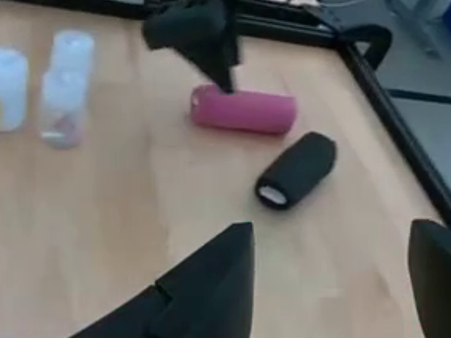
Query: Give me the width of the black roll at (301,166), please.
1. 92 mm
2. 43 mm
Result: 2. 43 mm
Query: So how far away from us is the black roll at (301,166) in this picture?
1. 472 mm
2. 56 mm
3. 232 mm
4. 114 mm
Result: 1. 472 mm
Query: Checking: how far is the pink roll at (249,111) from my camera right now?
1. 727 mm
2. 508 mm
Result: 2. 508 mm
